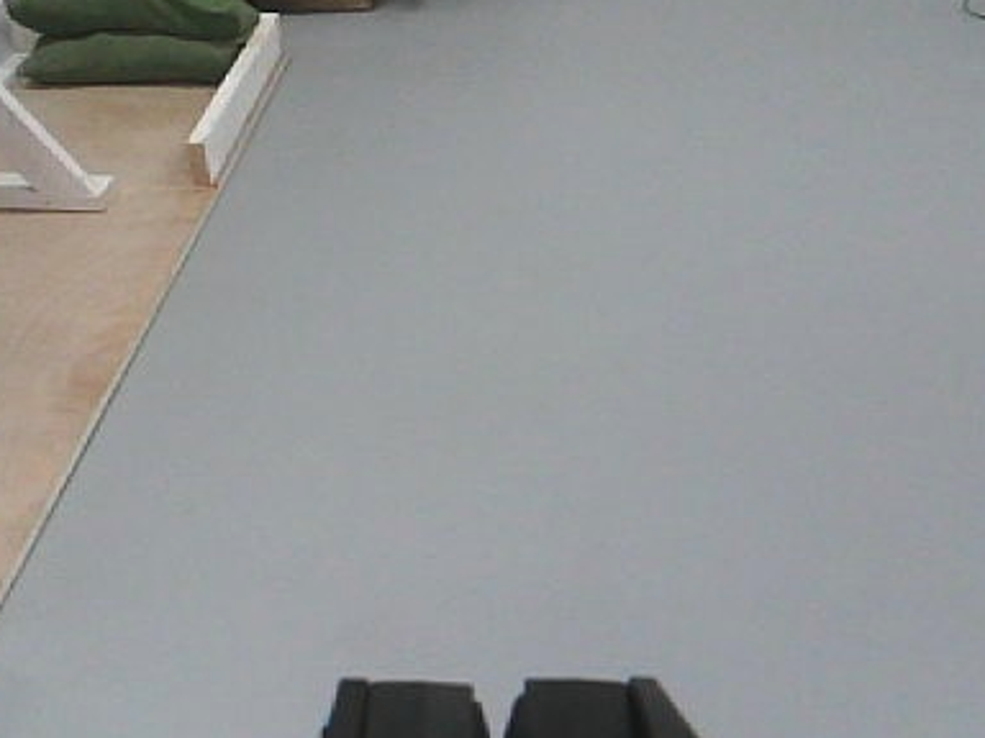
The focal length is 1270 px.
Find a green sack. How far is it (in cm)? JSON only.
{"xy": [73, 3], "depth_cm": 255.1}
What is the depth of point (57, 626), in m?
1.38
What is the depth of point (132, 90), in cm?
258.0
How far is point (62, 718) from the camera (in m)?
1.28
